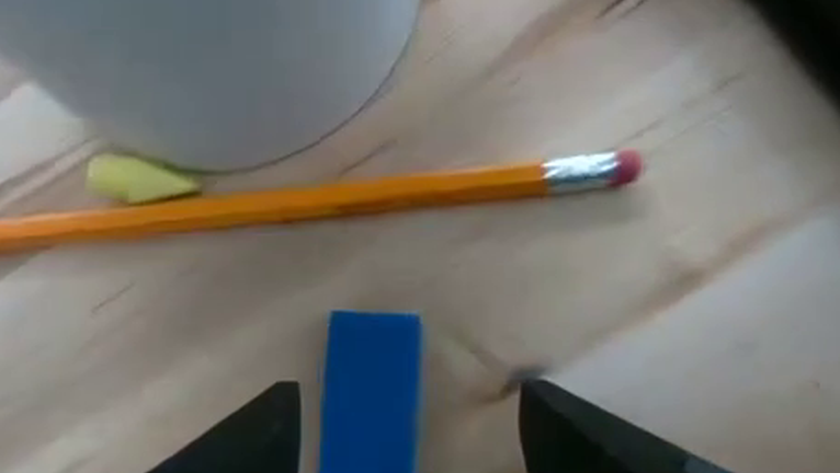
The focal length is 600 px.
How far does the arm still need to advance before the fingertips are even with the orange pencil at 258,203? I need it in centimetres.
3.8 cm

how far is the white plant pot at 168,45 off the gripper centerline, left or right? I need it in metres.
left 0.040 m

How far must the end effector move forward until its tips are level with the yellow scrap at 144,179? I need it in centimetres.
4.5 cm

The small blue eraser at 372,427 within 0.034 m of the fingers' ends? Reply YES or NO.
YES

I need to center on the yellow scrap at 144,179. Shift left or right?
left

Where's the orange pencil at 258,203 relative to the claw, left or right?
left

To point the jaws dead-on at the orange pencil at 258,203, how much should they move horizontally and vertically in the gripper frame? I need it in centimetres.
left 3.4 cm, then up 2.9 cm

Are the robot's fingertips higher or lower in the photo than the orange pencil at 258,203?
lower

